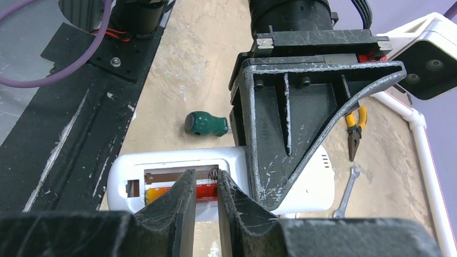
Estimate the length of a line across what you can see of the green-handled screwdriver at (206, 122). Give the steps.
Real span ≈ 3.0 cm
Edges: (206, 135), (207, 112)
Span in the image = √((207 - 206)² + (135 - 112)²) = 23 px
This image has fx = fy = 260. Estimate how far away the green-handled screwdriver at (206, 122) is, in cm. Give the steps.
Distance from the camera = focal length · real span / span in the image = 260 · 3.0 / 23 = 33.9 cm
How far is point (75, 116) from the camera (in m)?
0.30
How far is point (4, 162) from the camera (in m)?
0.25
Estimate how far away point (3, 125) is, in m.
0.26
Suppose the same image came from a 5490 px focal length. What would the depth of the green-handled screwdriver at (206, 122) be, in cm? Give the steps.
Distance from the camera = focal length · real span / span in the image = 5490 · 3.0 / 23 = 716.1 cm
